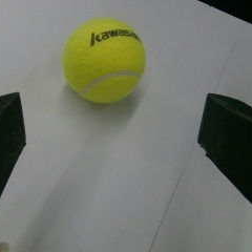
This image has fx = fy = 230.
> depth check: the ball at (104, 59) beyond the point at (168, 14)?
No.
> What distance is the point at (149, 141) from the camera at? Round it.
About 20 centimeters.
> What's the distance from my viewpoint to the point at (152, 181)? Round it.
About 18 centimeters.
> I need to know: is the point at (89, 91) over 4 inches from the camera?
Yes.
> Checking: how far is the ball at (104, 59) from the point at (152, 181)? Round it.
About 10 centimeters.
